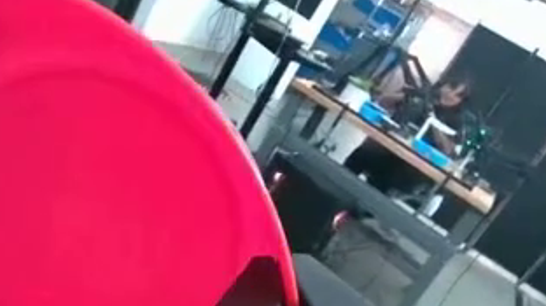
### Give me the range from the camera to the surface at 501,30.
4.68 m from the camera.

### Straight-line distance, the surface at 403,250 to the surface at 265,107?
Roughly 1.41 m in a straight line.

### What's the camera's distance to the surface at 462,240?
Roughly 2.99 m.

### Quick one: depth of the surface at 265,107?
About 4.15 m.

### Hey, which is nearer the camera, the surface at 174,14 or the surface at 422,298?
The surface at 422,298, it seems.

